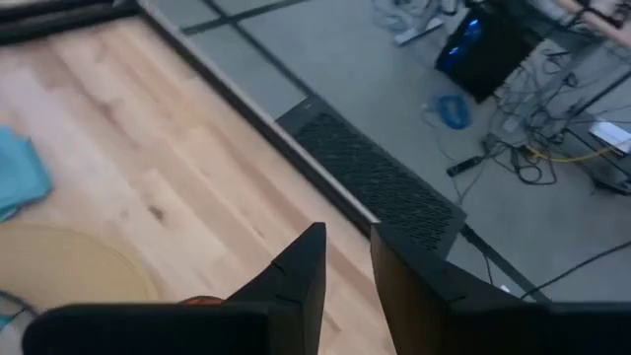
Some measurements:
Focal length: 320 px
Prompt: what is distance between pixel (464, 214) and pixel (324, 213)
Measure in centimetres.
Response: The distance is about 56.8 centimetres.

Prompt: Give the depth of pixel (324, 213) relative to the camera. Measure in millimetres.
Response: Around 547 millimetres.

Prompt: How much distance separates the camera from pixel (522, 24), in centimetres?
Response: I'd say 197.4 centimetres.

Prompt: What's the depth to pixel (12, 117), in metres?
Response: Estimated at 0.488 metres.

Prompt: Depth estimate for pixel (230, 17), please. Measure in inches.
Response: Estimated at 82.5 inches.

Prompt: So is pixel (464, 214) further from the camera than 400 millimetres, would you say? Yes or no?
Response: yes

